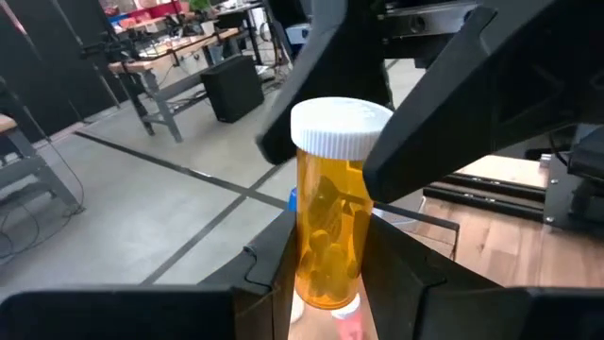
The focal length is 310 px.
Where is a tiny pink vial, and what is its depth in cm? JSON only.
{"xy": [346, 315], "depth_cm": 25.4}
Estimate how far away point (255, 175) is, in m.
2.36
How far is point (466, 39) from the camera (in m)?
0.07
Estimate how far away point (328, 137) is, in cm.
7.2
